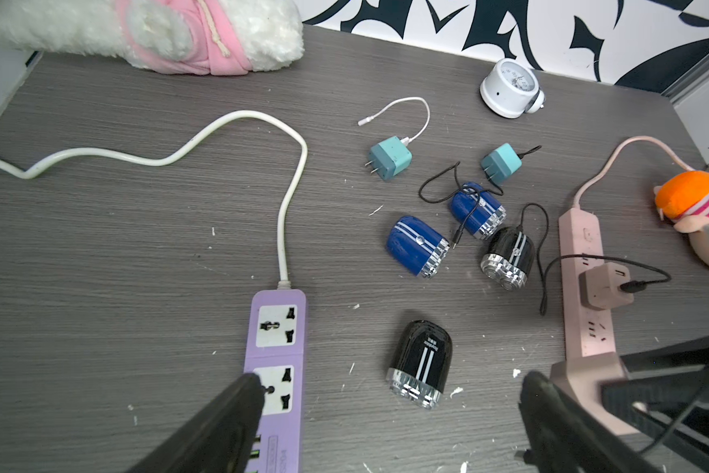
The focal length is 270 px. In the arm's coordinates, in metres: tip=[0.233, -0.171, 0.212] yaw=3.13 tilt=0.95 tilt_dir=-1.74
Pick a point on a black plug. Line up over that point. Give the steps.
Black plug: at (632, 286)
Going straight down, the gripper lands at: (343, 384)
Offset right in the image ≈ 0.288 m
Offset up in the image ≈ 0.085 m
Image right, in the arm's axes = (cos(yaw), sin(yaw)) = (cos(3.13), sin(3.13)) = (-1.000, 0.012)
Image up, in the arm's axes = (-sin(yaw), cos(yaw)) = (-0.012, -1.000)
Move = offset right × image right + offset up × image up = 0.288 × (-1.000, 0.012) + 0.085 × (-0.012, -1.000) = (-0.289, -0.082) m
New position = tip + move = (0.233, -0.171) + (-0.289, -0.082) = (-0.056, -0.253) m
Length of the move = √((-0.289)² + (-0.082)²) = 0.300 m
Lined up to begin with (within 0.02 m)? 0.300 ≥ 0.02, so no
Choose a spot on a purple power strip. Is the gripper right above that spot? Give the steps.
Purple power strip: at (277, 318)
Going straight down, the gripper lands at: (343, 384)
Offset right in the image ≈ -0.067 m
Offset up in the image ≈ 0.051 m
Image right, in the arm's axes = (cos(yaw), sin(yaw)) = (cos(3.13), sin(3.13)) = (-1.000, 0.012)
Image up, in the arm's axes = (-sin(yaw), cos(yaw)) = (-0.012, -1.000)
Move = offset right × image right + offset up × image up = -0.067 × (-1.000, 0.012) + 0.051 × (-0.012, -1.000) = (0.066, -0.052) m
New position = tip + move = (0.233, -0.171) + (0.066, -0.052) = (0.299, -0.223) m
Length of the move = √(0.066² + (-0.052)²) = 0.084 m
Lined up (within 0.02 m)? 0.084 ≥ 0.02, so no
